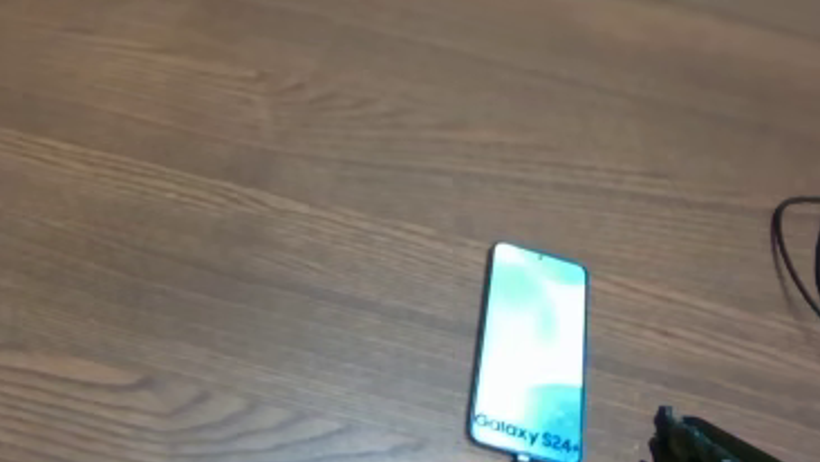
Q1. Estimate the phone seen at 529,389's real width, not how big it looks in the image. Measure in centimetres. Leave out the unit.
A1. 7.9

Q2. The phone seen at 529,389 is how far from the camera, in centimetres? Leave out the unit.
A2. 49.4

